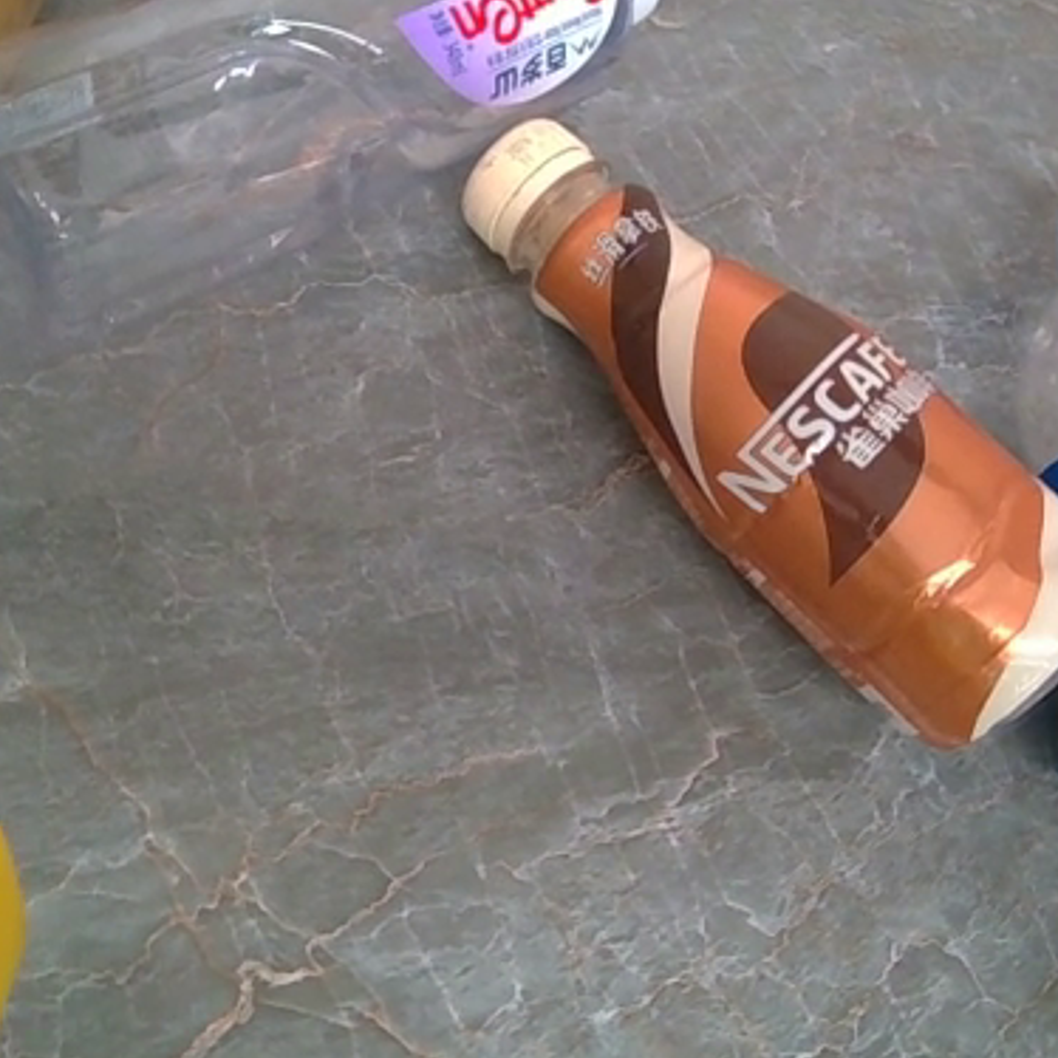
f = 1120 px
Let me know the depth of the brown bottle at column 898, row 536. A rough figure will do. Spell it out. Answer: Twenty-one centimetres.
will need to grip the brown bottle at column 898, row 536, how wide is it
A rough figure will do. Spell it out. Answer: Five centimetres.
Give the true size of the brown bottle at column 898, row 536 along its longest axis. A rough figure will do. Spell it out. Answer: Sixteen centimetres.
